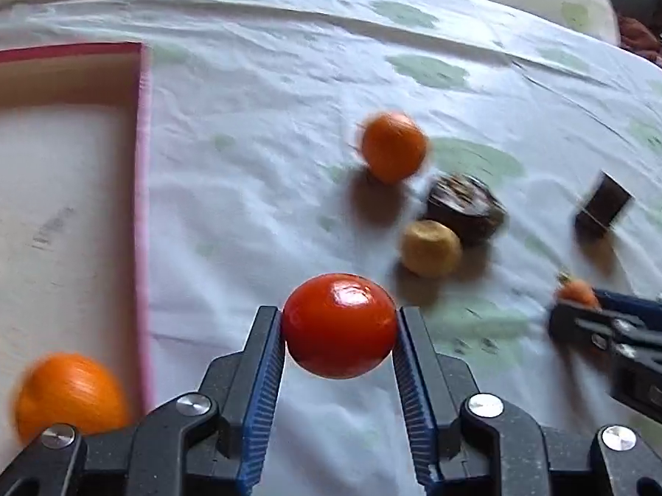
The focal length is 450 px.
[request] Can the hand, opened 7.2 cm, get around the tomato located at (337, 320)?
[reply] Yes
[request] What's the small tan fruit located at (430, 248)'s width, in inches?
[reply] 1.1 in
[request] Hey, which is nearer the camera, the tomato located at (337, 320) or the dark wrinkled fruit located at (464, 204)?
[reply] The tomato
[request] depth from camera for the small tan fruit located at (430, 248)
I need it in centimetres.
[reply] 19.3 cm
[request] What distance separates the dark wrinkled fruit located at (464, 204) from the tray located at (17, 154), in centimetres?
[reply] 23.2 cm
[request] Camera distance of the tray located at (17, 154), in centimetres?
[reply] 19.5 cm
